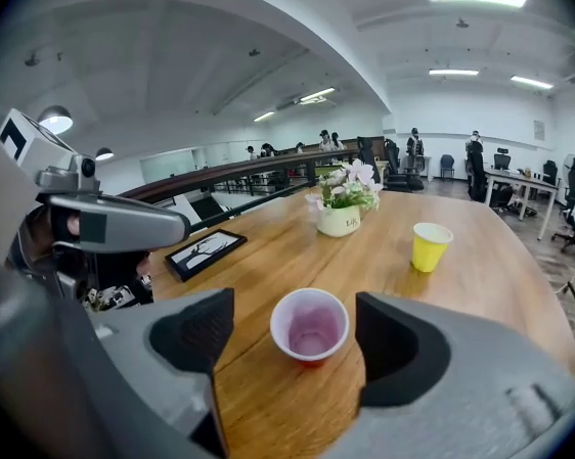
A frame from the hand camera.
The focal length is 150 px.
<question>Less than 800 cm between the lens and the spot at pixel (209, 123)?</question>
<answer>Yes.</answer>
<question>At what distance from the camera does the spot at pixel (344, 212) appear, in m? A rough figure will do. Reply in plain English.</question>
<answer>Seen from the camera, the spot at pixel (344, 212) lies at a depth of 0.38 m.</answer>
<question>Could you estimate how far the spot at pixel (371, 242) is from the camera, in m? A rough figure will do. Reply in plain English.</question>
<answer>The range from the camera to the spot at pixel (371, 242) is 0.36 m.</answer>
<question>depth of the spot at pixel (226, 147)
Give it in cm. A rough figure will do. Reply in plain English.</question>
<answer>The spot at pixel (226, 147) sits 531 cm from the camera.</answer>
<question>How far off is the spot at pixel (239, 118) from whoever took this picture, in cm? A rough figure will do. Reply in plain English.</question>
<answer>The distance between the lens and the spot at pixel (239, 118) is 530 cm.</answer>
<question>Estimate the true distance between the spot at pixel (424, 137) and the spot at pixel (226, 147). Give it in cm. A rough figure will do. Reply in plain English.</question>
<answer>The segment joining the spot at pixel (424, 137) and the spot at pixel (226, 147) has a length of 690 cm.</answer>
